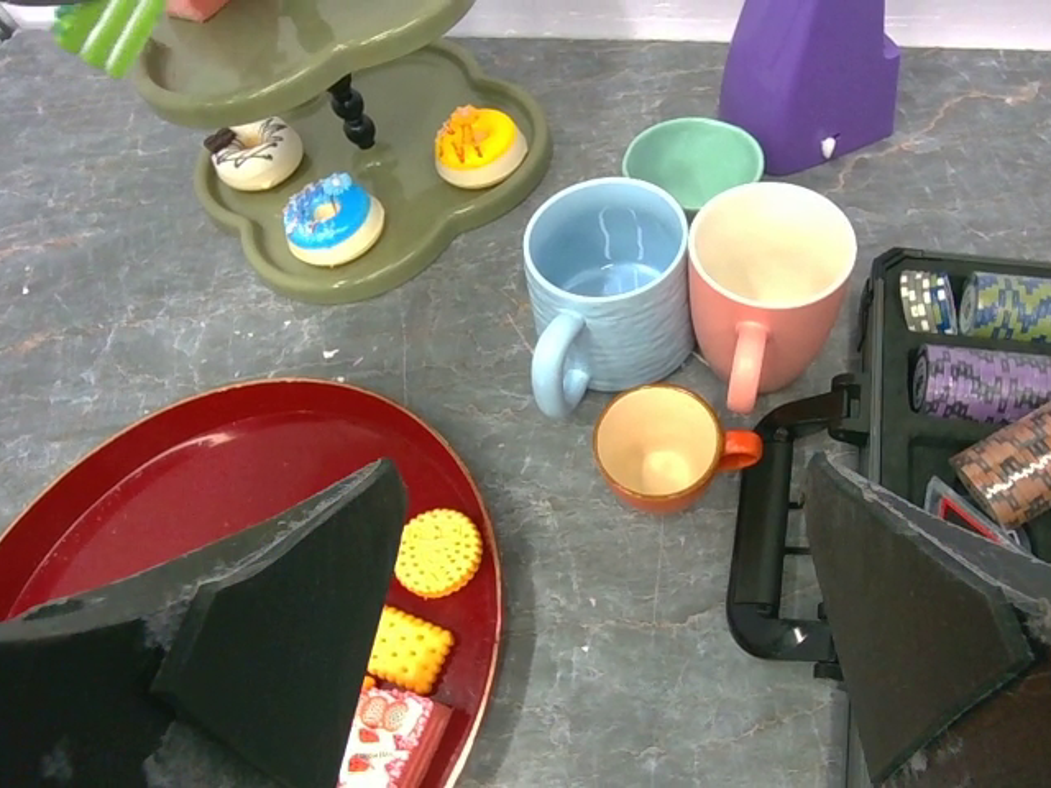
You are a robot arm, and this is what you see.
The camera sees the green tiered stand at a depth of 404 millimeters.
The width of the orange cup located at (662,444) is 64 millimeters.
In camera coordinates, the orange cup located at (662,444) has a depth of 359 millimeters.
